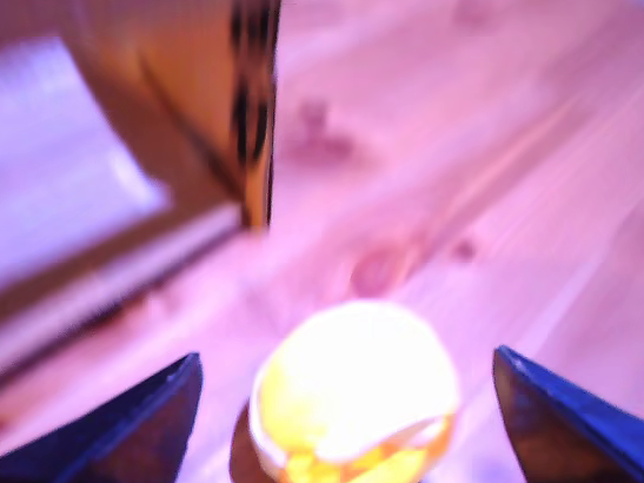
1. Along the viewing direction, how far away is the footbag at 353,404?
The depth is 13.2 centimeters.
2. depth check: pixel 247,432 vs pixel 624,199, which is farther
Pixel 624,199 lies farther out.
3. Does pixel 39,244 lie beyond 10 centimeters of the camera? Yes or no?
Yes
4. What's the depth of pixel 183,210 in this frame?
21.9 centimeters or so.
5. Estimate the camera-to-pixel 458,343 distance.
Close to 19.4 centimeters.
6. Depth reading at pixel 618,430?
Approximately 8.6 centimeters.
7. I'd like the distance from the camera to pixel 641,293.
I'd estimate 22.0 centimeters.
